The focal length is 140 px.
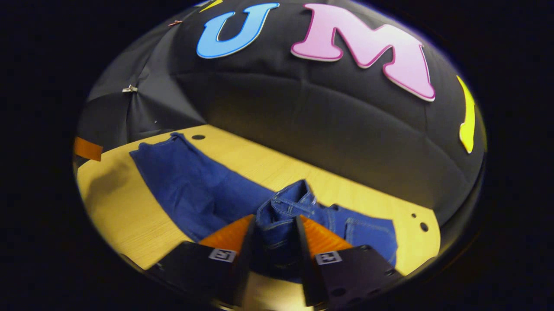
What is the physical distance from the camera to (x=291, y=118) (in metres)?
0.346

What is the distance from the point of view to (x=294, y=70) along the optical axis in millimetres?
263

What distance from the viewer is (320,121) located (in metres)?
0.317

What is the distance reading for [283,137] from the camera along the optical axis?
0.393 metres

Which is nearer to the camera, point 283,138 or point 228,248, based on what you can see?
point 228,248

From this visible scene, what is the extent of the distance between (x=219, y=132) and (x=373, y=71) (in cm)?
53.8

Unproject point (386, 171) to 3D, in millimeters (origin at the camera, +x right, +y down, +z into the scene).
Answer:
(301, 40, 296)

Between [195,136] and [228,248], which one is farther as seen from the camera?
[195,136]

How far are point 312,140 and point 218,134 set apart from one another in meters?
0.332

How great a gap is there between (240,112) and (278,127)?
14.2cm

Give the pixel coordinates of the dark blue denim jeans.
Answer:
(194, 190)

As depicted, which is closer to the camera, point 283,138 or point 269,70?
point 269,70

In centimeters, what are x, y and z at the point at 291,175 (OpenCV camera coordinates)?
(3.5, 4.6, 33.9)

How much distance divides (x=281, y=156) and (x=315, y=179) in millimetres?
133

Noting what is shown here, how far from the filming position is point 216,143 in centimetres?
41.0

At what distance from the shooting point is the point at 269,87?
0.318 metres

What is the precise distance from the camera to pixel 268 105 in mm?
353

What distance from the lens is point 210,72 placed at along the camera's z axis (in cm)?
35.0
